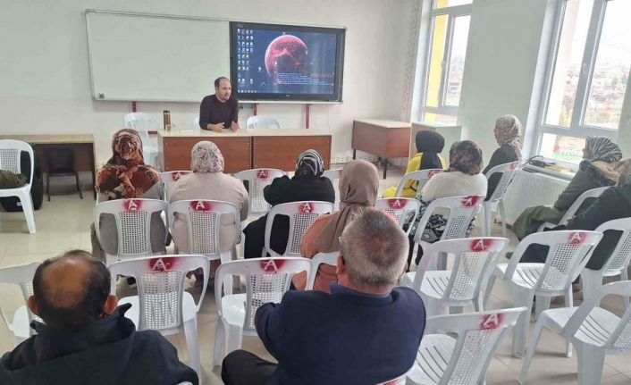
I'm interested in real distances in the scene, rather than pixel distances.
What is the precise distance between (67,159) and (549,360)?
5.16 m

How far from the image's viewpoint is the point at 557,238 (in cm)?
221

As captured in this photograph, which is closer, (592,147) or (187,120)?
(592,147)

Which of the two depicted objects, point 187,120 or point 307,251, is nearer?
point 307,251

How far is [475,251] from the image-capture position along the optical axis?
83.6 inches

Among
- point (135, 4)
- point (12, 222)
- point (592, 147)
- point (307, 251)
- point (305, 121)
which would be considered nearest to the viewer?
point (307, 251)

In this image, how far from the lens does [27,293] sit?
5.81ft

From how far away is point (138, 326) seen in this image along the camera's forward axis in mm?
1915

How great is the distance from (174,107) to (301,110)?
1.85 metres

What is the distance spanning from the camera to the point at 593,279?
2635 mm

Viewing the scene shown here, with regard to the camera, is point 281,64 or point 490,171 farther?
point 281,64

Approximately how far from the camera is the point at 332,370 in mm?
1147

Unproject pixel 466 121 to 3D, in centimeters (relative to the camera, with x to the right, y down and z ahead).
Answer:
(190, -90, 569)

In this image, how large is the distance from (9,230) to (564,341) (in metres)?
4.47

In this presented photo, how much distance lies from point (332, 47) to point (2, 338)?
216 inches

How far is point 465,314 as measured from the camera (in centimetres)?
140

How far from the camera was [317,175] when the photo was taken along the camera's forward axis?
2824 mm

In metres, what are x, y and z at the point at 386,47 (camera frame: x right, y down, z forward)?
(1.11, -2.26, 7.09)

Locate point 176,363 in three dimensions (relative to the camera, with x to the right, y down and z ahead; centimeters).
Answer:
(-37, 46, 121)

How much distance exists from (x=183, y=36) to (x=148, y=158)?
1764 mm

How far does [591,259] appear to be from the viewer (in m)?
2.60

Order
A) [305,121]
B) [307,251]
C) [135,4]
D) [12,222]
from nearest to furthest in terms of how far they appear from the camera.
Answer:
[307,251], [12,222], [135,4], [305,121]

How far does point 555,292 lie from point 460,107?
3792 millimetres
